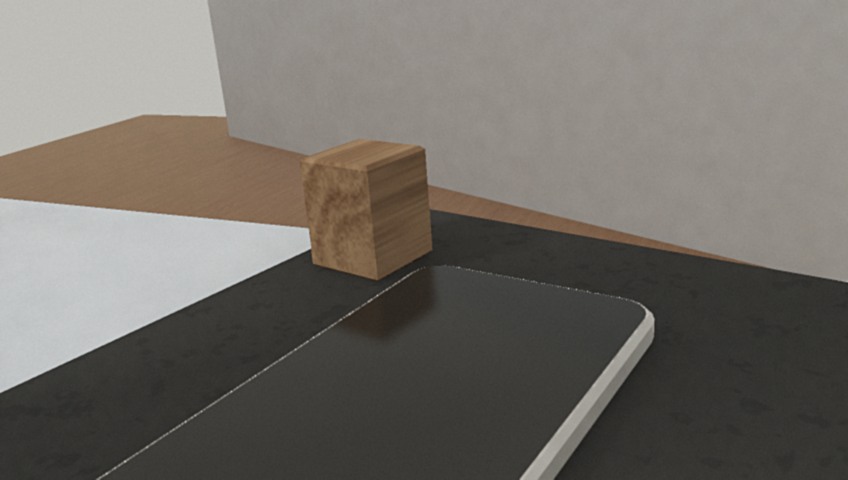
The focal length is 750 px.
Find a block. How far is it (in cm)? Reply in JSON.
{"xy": [367, 207], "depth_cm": 23.9}
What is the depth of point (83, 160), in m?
4.62
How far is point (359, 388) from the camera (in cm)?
17.3
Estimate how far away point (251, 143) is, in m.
4.74
